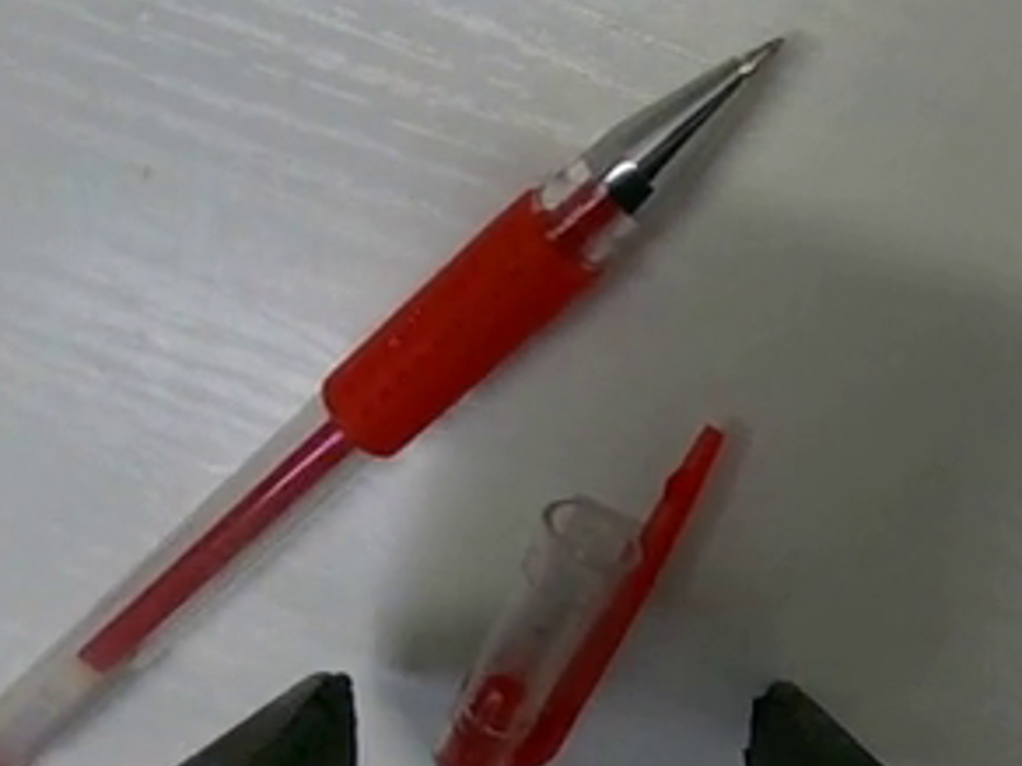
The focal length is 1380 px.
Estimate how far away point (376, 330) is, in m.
0.14
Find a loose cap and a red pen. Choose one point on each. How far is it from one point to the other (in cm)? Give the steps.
Loose cap: at (572, 603), depth ≈ 14.6 cm
Red pen: at (372, 400), depth ≈ 13.5 cm
Offset across the image ≈ 2.8 cm
Depth offset = 14.6 − 13.5 = 1.1 cm
Total distance = √(offset across the image² + depth offset²) = √(2.8² + 1.1²) = 3.0 cm
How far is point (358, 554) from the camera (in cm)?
15.0
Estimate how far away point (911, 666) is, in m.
0.14
